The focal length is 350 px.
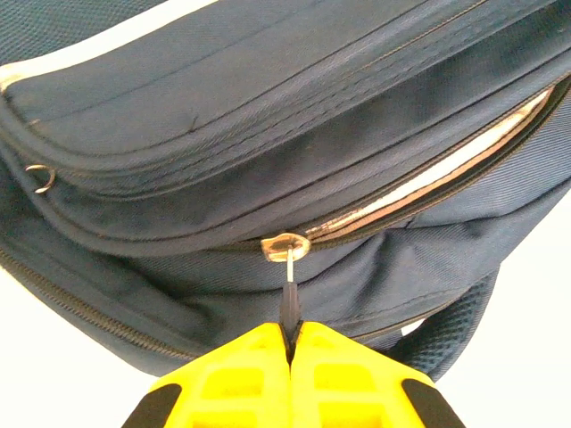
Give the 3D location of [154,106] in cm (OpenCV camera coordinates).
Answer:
(-4.6, -3.8, 12.3)

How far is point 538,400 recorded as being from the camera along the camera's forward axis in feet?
0.818

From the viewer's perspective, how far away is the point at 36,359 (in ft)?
0.605

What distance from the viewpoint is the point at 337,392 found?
0.199ft

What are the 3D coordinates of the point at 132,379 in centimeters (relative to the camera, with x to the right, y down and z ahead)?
(-8.5, 9.2, 19.2)

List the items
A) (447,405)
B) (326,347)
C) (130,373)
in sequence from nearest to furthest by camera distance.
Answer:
(447,405), (326,347), (130,373)

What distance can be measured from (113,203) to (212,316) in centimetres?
5.9

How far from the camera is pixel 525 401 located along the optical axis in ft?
0.810

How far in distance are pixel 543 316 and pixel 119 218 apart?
0.301m

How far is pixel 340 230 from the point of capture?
13.8 centimetres

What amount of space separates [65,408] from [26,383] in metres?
0.024

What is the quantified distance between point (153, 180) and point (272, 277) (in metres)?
0.060

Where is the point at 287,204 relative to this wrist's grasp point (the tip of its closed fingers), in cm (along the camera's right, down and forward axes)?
(-0.1, -3.8, 3.5)

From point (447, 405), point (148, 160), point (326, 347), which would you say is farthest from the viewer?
point (148, 160)

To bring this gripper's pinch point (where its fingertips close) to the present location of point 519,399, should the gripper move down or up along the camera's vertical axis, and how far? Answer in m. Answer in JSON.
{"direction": "down", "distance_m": 0.097}

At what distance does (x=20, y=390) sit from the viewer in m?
0.180

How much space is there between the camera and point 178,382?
6.4 cm

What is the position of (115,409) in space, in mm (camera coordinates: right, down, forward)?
(-92, 106, 188)

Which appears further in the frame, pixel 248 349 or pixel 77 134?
pixel 77 134

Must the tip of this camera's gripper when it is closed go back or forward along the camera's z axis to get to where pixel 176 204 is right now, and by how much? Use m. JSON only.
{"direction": "forward", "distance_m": 0.037}

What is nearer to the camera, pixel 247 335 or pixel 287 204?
pixel 247 335

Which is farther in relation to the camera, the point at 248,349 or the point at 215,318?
the point at 215,318

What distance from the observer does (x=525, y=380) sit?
250 millimetres

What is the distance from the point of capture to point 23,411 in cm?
17.9

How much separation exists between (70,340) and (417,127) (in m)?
0.203

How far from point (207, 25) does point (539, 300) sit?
11.65 inches

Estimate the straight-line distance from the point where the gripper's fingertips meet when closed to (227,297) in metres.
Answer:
0.057
